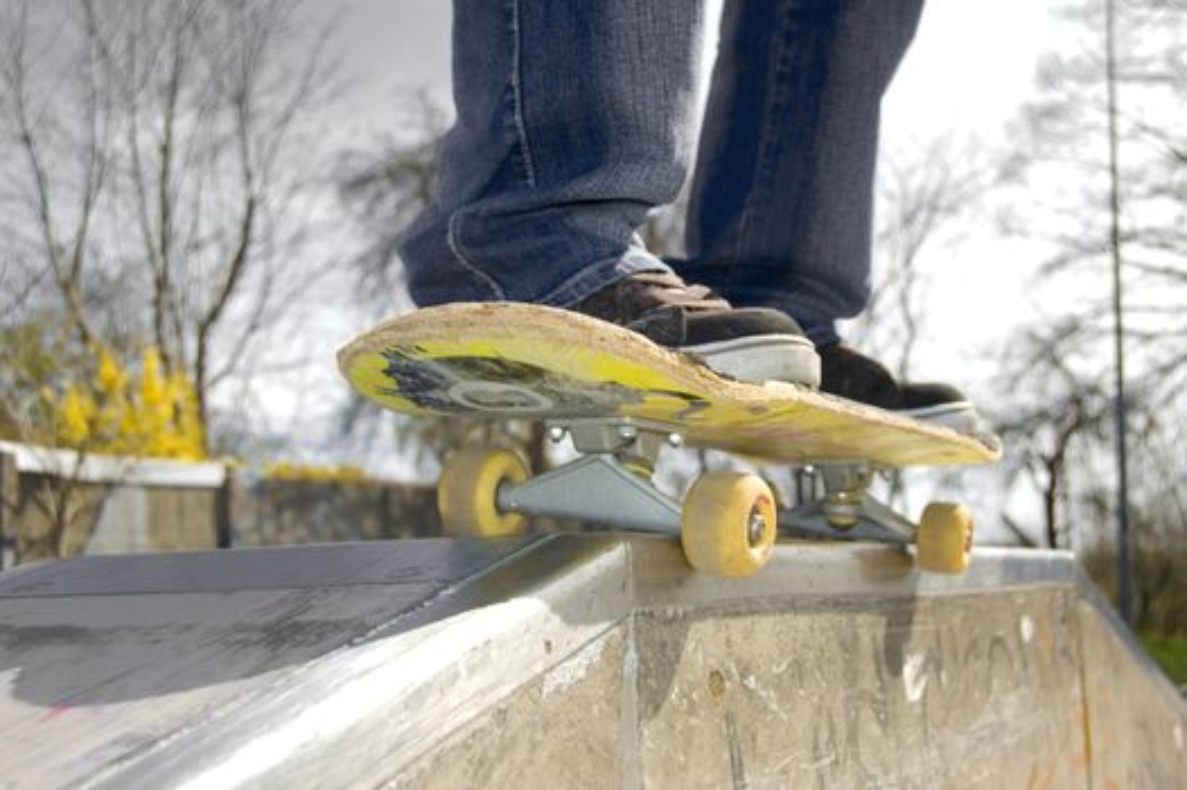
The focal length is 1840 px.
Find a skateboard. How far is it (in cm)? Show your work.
Pixel: (646, 420)
Edge pixels: (339, 362), (971, 515)
Apparent span = sqrt((971 - 339)^2 + (515 - 362)^2) = 650 px
Real span: about 39.7 cm
Distance = focal length * real span / apparent span = 1840 * 39.7 / 650 = 112.4 cm
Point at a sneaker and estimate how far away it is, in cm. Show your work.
Pixel: (707, 328)
Edge pixels: (596, 292), (818, 364)
Apparent span = sqrt((818 - 596)^2 + (364 - 292)^2) = 233 px
Real span: about 14.1 cm
Distance = focal length * real span / apparent span = 1840 * 14.1 / 233 = 111.3 cm
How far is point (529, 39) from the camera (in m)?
1.129
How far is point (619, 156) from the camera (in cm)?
113.4
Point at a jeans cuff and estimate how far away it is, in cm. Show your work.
Pixel: (603, 276)
Edge pixels: (540, 301), (655, 256)
Apparent span = sqrt((655 - 540)^2 + (301 - 256)^2) = 123 px
Real span: about 7.5 cm
Distance = focal length * real span / apparent span = 1840 * 7.5 / 123 = 112.2 cm
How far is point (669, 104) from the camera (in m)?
1.141
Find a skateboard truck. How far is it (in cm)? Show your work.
Pixel: (614, 495)
Edge pixels: (443, 472), (777, 518)
Apparent span = sqrt((777 - 443)^2 + (518 - 472)^2) = 337 px
Real span: about 21.2 cm
Distance = focal length * real span / apparent span = 1840 * 21.2 / 337 = 115.8 cm
